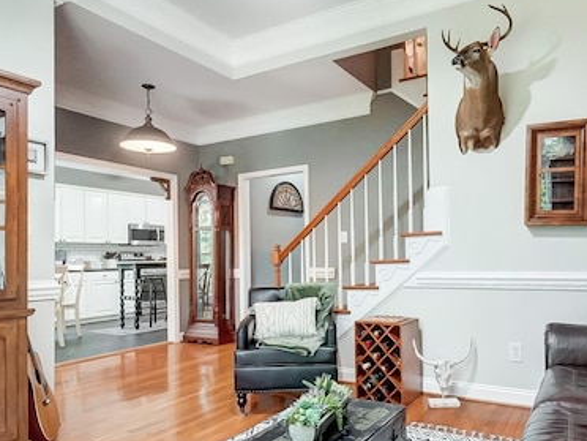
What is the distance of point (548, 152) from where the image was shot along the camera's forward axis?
2.77 metres

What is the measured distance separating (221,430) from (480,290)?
1937mm

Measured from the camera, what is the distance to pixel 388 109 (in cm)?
469

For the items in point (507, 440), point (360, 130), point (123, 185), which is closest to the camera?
point (507, 440)

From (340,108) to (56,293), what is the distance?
131 inches

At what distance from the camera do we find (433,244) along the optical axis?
10.6 feet

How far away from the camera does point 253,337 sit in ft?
10.3

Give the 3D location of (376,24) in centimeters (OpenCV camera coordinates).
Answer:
(68, -155, 360)

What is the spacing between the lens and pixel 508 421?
8.32 feet

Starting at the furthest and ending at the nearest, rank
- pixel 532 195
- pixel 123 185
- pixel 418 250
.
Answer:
pixel 123 185, pixel 418 250, pixel 532 195

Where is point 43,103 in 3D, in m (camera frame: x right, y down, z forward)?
(-1.50, -0.70, 3.02)

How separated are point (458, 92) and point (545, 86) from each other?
0.59 m

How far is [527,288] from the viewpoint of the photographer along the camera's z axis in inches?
111

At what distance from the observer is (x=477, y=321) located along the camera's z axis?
299 cm

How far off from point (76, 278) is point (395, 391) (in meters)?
6.10

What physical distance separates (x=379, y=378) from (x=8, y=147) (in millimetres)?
2572

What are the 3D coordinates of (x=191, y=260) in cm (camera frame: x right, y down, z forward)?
(-126, 52, 593)

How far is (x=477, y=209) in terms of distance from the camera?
3.05m

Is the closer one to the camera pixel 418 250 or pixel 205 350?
pixel 418 250

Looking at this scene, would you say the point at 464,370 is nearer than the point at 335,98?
Yes

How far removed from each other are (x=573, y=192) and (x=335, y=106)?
2.92m

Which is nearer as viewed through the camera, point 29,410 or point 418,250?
point 29,410

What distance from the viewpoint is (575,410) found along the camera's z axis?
1505 millimetres
